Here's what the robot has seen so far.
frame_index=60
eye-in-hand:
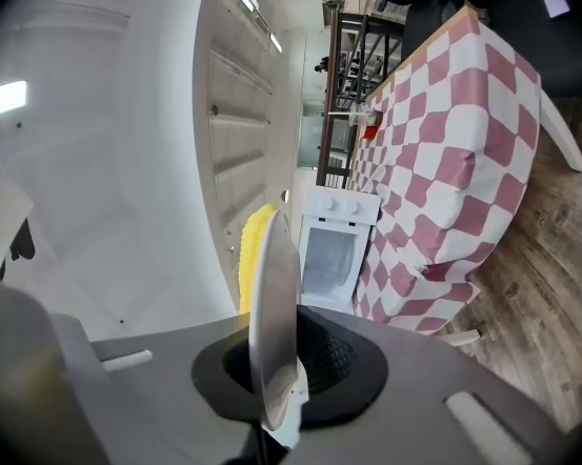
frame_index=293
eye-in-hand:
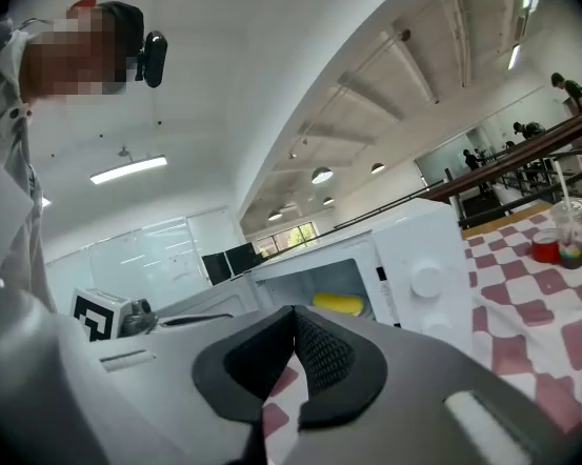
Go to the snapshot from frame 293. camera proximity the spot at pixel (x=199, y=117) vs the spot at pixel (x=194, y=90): the spot at pixel (x=194, y=90)
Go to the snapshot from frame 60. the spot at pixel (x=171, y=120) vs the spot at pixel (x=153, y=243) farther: the spot at pixel (x=153, y=243)
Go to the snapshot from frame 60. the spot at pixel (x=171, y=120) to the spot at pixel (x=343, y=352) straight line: 194.6 cm
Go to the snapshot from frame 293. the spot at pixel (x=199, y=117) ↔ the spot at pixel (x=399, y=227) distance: 299.6 cm
